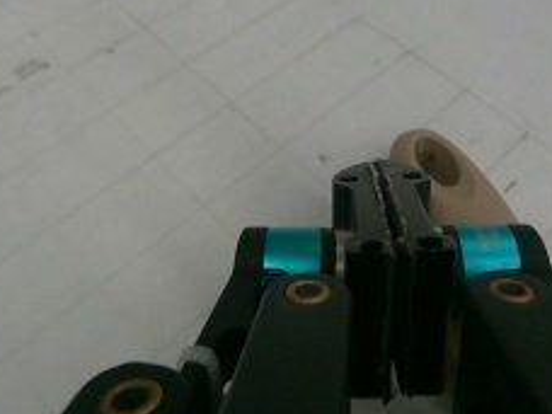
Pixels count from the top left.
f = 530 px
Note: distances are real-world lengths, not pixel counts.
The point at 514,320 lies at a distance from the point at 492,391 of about 0.3 inches.
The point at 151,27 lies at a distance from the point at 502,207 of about 4.3 inches.
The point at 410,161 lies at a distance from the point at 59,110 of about 3.6 inches.
